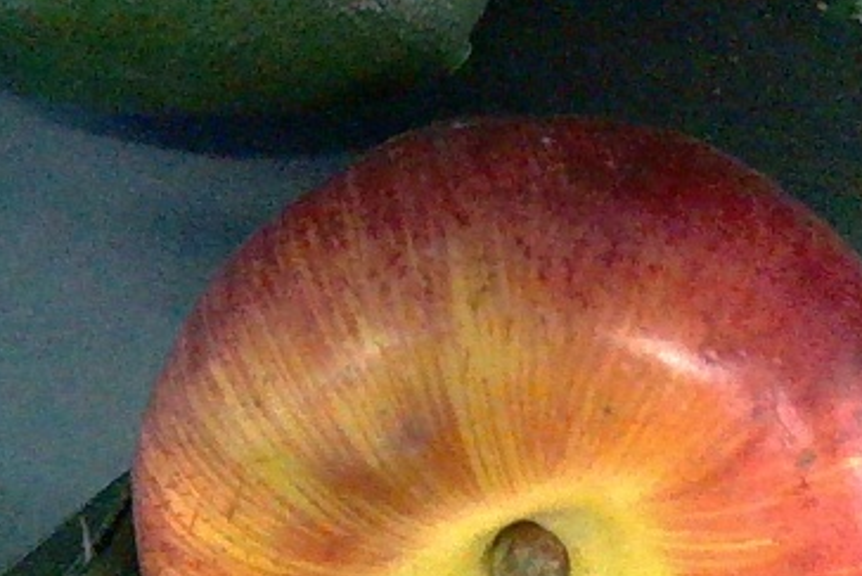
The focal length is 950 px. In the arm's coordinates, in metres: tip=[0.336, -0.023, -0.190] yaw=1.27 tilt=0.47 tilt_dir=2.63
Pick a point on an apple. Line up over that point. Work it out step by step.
Apple: pixel (536, 503)
Going straight down, the gripper lands at: (527, 509)
Gap right in the picture ≈ -0.005 m
Gap up in the picture ≈ 0.008 m
Picture right, in the arm's axes = (cos(yaw), sin(yaw)) = (cos(1.27), sin(1.27)) = (0.296, 0.955)
Picture up, in the arm's axes = (-sin(yaw), cos(yaw)) = (-0.955, 0.296)
Move = gap right × picture right + gap up × picture up = -0.005 × (0.296, 0.955) + 0.008 × (-0.955, 0.296) = (-0.009, -0.002) m
New position = tip + move = (0.336, -0.023) + (-0.009, -0.002) = (0.327, -0.025) m
Length of the move = √((-0.009)² + (-0.002)²) = 0.009 m
Lined up to begin with (within 0.02 m)? 0.009 < 0.02, so yes
